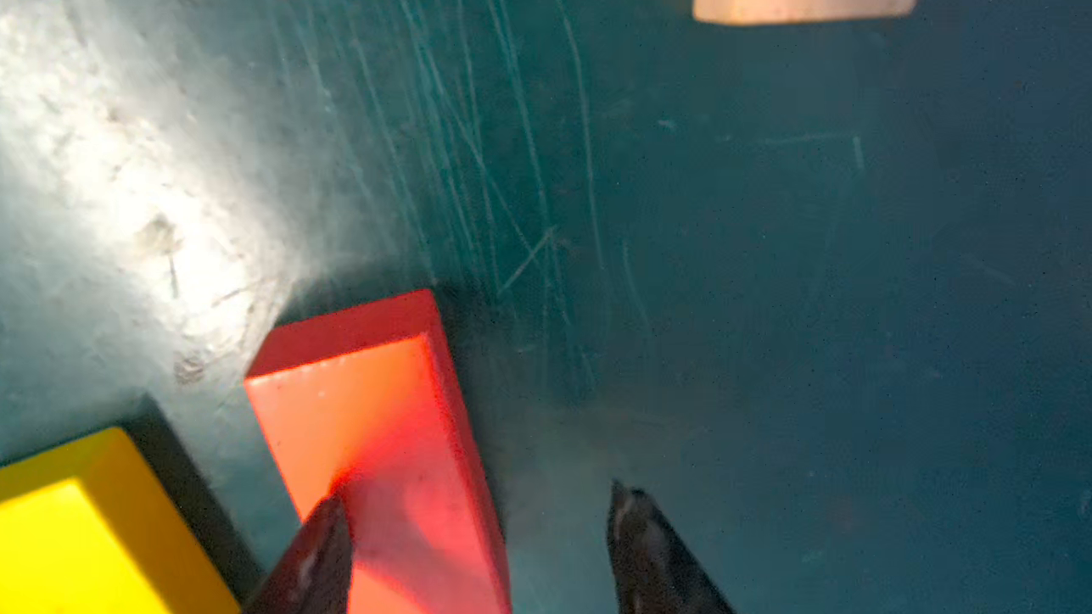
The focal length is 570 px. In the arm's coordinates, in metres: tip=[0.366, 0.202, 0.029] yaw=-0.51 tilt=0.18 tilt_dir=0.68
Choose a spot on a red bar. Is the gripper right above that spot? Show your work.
Red bar: at (380, 466)
Spot straight below the gripper: (492, 527)
Offset right in the picture ≈ -0.020 m
Offset up in the picture ≈ 0.013 m
Picture right, in the arm's axes = (cos(yaw), sin(yaw)) = (cos(-0.51), sin(-0.51)) = (0.873, -0.488)
Picture up, in the arm's axes = (-sin(yaw), cos(yaw)) = (0.488, 0.873)
Move = offset right * picture right + offset up * picture up = -0.020 * (0.873, -0.488) + 0.013 * (0.488, 0.873) = (-0.011, 0.021) m
Target = tip + move = (0.366, 0.202) + (-0.011, 0.021) = (0.355, 0.223) m
Length of the move = sqrt((-0.011)^2 + 0.021^2) = 0.024 m
Lined up (within 0.02 m)? 0.024 >= 0.02, so no
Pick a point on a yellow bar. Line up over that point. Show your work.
Yellow bar: at (79, 572)
Spot straight below the gripper: (492, 527)
Offset right in the picture ≈ -0.074 m
Offset up in the picture ≈ -0.008 m
Picture right, in the arm's axes = (cos(yaw), sin(yaw)) = (cos(-0.51), sin(-0.51)) = (0.873, -0.488)
Picture up, in the arm's axes = (-sin(yaw), cos(yaw)) = (0.488, 0.873)
Move = offset right * picture right + offset up * picture up = -0.074 * (0.873, -0.488) + (-0.008) * (0.488, 0.873) = (-0.069, 0.029) m
Target = tip + move = (0.366, 0.202) + (-0.069, 0.029) = (0.297, 0.231) m
Length of the move = sqrt((-0.069)^2 + 0.029^2) = 0.075 m
Already lined up (within 0.02 m)? 0.075 >= 0.02, so no
